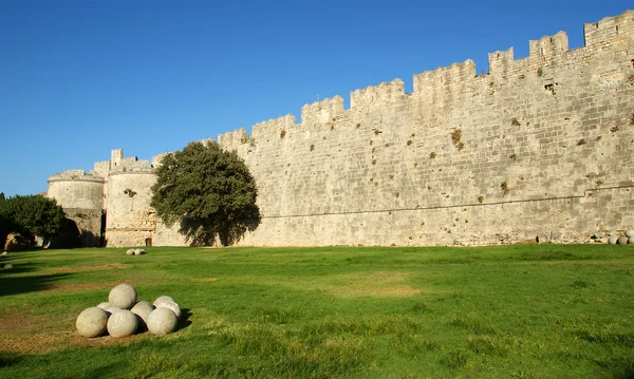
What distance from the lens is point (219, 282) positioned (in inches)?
512

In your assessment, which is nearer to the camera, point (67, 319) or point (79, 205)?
point (67, 319)

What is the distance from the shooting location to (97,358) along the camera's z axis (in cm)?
623

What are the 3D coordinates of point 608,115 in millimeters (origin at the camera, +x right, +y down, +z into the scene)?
(10244, -2603, 17469)

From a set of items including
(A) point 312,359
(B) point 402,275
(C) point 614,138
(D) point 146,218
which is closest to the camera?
(A) point 312,359

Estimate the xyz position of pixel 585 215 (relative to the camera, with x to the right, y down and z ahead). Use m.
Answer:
(9.51, 0.93, 17.55)

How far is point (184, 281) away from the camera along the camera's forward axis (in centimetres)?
1350

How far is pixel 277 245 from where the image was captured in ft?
98.9

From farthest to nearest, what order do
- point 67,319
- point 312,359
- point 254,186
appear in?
point 254,186 > point 67,319 > point 312,359

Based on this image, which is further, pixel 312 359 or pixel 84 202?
pixel 84 202

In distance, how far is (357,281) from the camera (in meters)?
12.1

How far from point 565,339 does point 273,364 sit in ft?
11.7

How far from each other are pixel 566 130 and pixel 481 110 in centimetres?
377

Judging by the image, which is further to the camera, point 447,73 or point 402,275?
point 447,73

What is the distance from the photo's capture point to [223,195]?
31.6m

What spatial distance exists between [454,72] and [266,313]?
17275 mm

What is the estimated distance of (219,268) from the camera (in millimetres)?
16797

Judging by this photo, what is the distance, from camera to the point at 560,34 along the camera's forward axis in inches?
750

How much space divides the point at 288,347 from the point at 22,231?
4069 centimetres

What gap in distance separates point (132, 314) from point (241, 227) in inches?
1021

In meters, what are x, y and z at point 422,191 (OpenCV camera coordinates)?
(4.82, 0.10, 22.77)

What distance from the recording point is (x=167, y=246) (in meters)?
37.5

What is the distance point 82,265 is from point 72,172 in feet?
103
